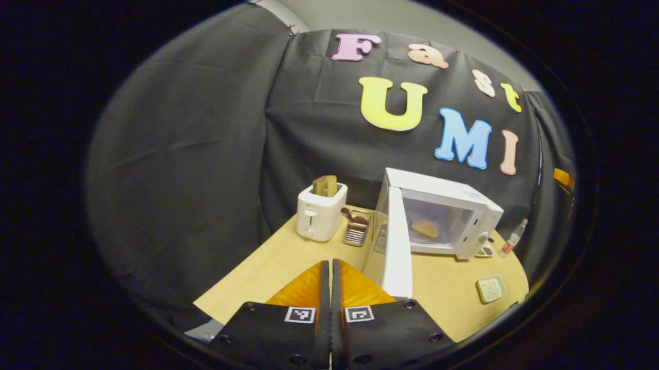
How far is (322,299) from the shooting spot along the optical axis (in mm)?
78

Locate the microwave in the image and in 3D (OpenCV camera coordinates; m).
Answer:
(453, 198), at (0.355, 0.033, 0.373)

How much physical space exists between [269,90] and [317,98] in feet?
0.916

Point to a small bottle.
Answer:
[512, 239]

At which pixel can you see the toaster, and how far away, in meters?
[320,216], 0.489 meters

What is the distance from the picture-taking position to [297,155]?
814 mm

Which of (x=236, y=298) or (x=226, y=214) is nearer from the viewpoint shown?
(x=236, y=298)

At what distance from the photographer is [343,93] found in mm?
687

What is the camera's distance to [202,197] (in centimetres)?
53.1

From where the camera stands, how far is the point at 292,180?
2.798 feet

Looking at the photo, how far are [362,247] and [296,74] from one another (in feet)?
3.289

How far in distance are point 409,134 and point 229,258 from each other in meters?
1.167

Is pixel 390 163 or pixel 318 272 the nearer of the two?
pixel 318 272

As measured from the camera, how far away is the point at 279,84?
2.324 ft

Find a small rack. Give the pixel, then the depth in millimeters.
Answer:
[356, 231], 522 millimeters

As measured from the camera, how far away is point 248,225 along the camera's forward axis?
2.652ft

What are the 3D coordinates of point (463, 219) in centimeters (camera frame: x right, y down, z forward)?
(46.7, 12.3, 42.1)

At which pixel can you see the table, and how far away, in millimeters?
[267,267], 382 millimeters

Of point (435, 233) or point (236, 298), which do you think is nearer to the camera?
point (236, 298)

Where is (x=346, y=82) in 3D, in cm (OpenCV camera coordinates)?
(8.8, -60.6, 67.1)

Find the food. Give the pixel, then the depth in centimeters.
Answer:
(425, 227), 52.7 centimeters

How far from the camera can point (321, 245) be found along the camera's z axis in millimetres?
517

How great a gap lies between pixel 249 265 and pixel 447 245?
0.670 meters
